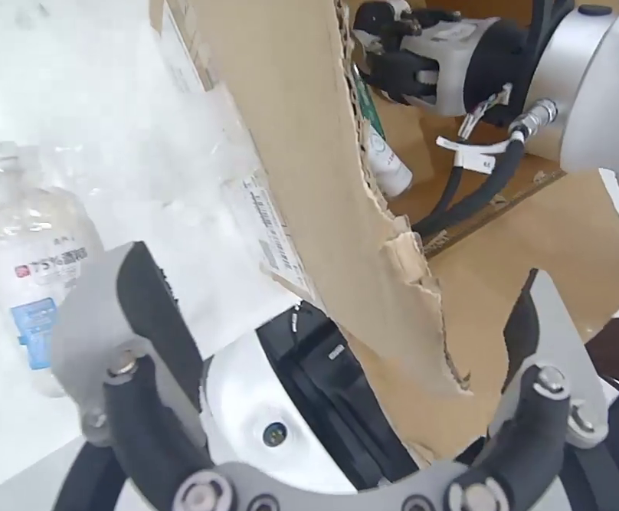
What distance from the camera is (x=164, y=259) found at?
339mm

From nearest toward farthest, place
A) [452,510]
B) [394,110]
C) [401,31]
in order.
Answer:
[452,510]
[401,31]
[394,110]

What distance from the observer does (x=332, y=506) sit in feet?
0.190

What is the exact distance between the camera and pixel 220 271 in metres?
0.361

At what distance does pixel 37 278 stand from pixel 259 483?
0.855ft

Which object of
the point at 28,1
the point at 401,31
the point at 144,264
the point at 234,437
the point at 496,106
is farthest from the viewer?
the point at 234,437

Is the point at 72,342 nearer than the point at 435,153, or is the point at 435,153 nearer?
the point at 72,342

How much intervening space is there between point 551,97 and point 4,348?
41.3cm

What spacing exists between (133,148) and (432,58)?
248mm

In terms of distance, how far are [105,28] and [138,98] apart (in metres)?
0.057

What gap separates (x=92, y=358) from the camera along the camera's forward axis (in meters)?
0.089

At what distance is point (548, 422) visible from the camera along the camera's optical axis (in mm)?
70

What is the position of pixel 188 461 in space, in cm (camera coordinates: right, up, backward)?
(-2.3, -3.9, -7.0)

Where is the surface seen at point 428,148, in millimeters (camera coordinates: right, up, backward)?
(143, 130, -428)

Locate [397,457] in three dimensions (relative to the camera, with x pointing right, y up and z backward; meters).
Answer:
(0.188, -0.433, -0.756)

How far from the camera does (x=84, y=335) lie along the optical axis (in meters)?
0.091

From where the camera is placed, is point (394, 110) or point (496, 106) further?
point (394, 110)

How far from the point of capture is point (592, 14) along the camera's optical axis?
5.77 inches

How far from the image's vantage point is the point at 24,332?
0.826 ft

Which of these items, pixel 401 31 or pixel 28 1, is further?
pixel 28 1

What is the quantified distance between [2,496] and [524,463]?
1.175 m

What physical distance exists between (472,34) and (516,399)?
0.199 metres

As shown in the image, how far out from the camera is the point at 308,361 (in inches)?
32.93
